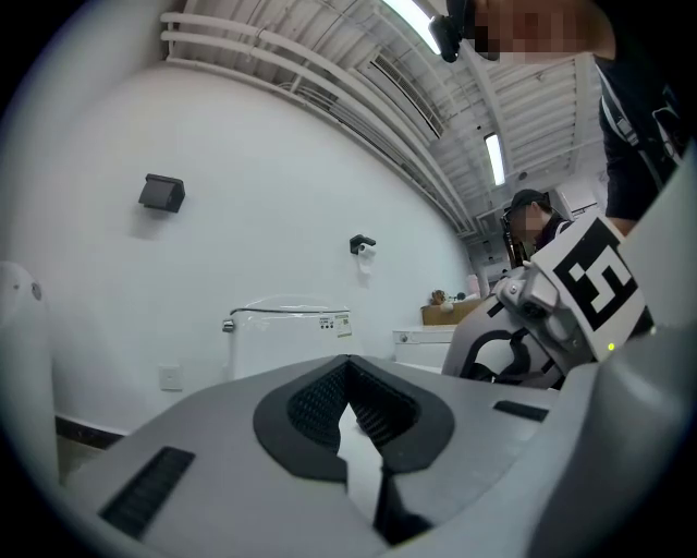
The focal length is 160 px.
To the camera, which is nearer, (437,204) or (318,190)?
(318,190)

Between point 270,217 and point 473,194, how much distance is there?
3776 mm

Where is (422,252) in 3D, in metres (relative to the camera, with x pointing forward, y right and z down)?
(1.838, 0.862, -0.296)

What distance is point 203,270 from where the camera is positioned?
539 millimetres

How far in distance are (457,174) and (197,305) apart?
3.681m

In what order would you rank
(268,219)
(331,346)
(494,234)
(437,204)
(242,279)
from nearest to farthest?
(331,346) < (242,279) < (268,219) < (437,204) < (494,234)

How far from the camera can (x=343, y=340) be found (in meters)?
0.507

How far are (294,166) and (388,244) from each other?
95.6 cm

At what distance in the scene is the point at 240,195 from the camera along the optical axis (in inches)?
27.36

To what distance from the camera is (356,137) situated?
155.7 cm

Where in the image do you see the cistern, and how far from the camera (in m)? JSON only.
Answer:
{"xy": [289, 336], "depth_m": 0.403}

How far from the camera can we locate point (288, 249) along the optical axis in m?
0.809

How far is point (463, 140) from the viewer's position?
1719 mm

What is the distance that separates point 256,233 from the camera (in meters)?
0.718

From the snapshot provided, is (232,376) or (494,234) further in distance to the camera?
(494,234)

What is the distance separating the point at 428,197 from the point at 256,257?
9.885 feet

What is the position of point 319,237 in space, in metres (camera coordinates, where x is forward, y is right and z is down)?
(0.952, -0.175, -0.239)

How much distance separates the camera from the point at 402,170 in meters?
1.988
